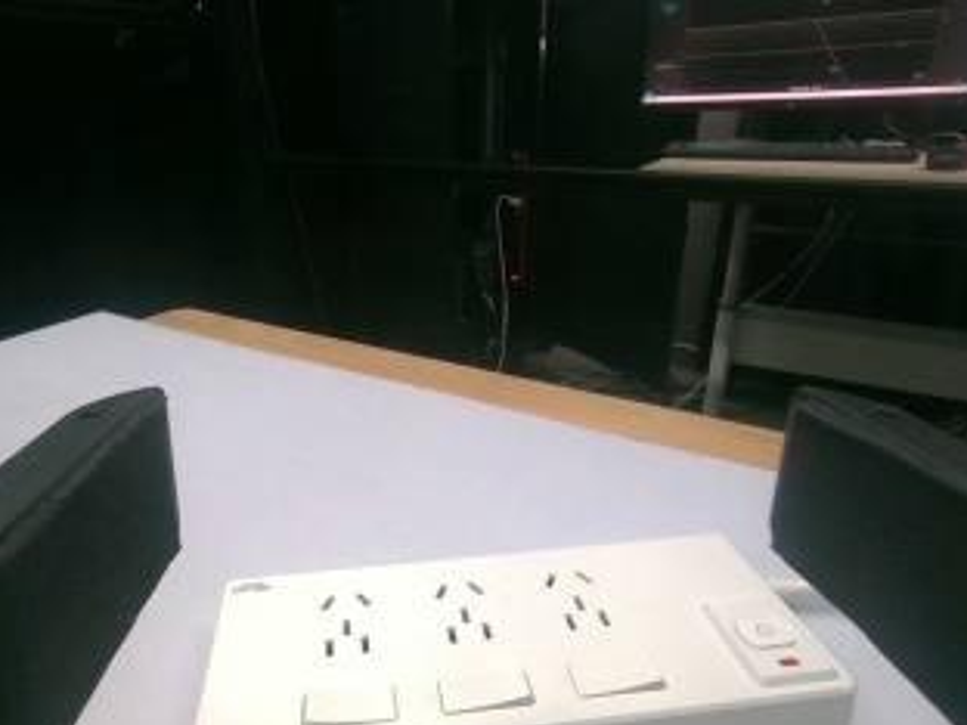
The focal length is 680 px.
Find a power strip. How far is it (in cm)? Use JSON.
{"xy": [630, 642], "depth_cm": 23.9}
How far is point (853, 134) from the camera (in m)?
1.428
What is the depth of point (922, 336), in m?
1.569
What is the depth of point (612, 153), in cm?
196.6
